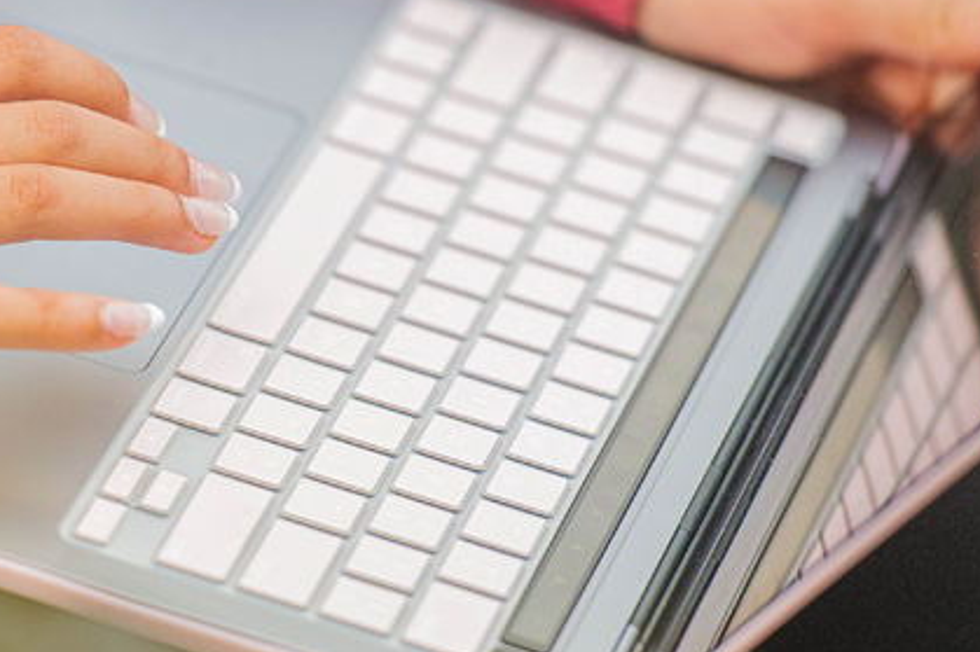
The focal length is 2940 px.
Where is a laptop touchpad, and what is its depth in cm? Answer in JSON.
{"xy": [148, 267], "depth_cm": 82.4}
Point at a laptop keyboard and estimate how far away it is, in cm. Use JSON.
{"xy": [440, 323], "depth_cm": 82.3}
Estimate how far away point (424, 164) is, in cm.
87.0
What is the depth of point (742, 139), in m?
0.893
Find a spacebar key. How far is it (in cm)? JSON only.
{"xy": [295, 244], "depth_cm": 83.8}
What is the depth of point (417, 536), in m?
0.768
